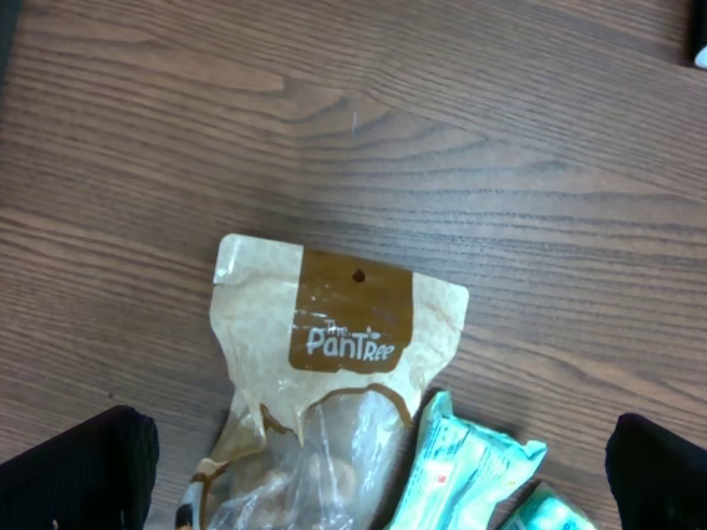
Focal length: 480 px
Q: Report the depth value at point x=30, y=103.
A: It's about 29.8cm away.
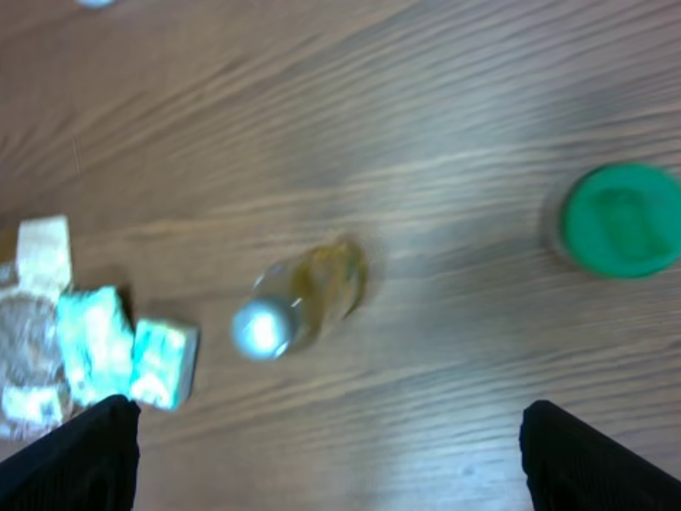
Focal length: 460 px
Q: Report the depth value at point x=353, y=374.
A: It's about 39.6cm away.
